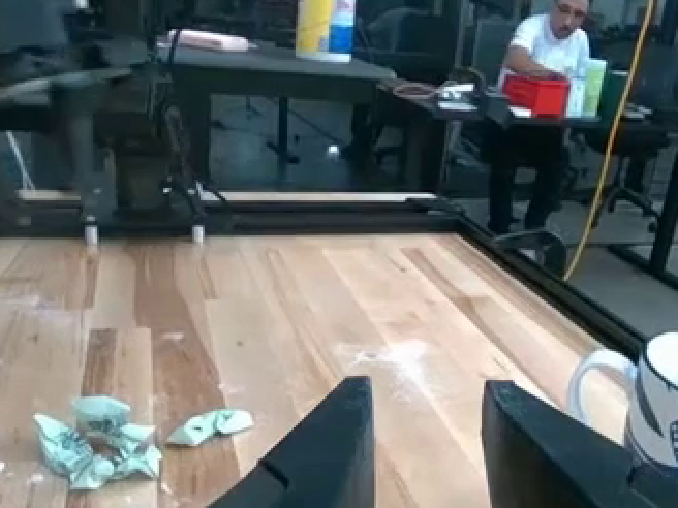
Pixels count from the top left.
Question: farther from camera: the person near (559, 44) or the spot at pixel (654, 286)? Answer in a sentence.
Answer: Of the person near (559, 44) and the spot at pixel (654, 286), the one sitting further away is the spot at pixel (654, 286).

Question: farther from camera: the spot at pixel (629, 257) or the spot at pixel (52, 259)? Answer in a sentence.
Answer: Of the spot at pixel (629, 257) and the spot at pixel (52, 259), the one sitting further away is the spot at pixel (629, 257).

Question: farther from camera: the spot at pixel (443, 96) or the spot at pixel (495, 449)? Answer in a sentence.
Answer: Of the spot at pixel (443, 96) and the spot at pixel (495, 449), the one sitting further away is the spot at pixel (443, 96).

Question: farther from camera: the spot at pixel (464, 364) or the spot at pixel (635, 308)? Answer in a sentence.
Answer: Of the spot at pixel (464, 364) and the spot at pixel (635, 308), the one sitting further away is the spot at pixel (635, 308).

